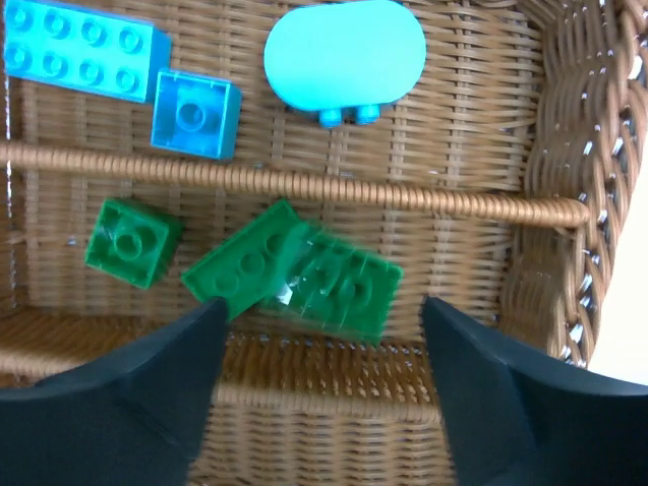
Query: What is the depth value of pixel (x=153, y=175)? I need it in inches. No need to be exact. Format: JSON
Result: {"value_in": 6}
Query: What is the depth value of pixel (x=539, y=321)? I need it in inches. No need to be exact. Format: JSON
Result: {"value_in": 7}
Query: What is the depth value of pixel (x=465, y=354)? I need it in inches. No need to be exact. Format: JSON
Result: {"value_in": 4}
Query: What is the depth value of pixel (x=592, y=181)? I need it in inches. No need to be exact. Format: JSON
Result: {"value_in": 6}
Query: What is the depth value of pixel (x=621, y=86)? I need it in inches. No need to be exact. Format: JSON
Result: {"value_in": 6}
Query: What is the depth value of pixel (x=351, y=401)? I need it in inches. No need to be exact. Format: JSON
Result: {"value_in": 6}
Query: Is pixel (x=164, y=443) less than 8 in out from the lens? Format: JSON
Result: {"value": true}
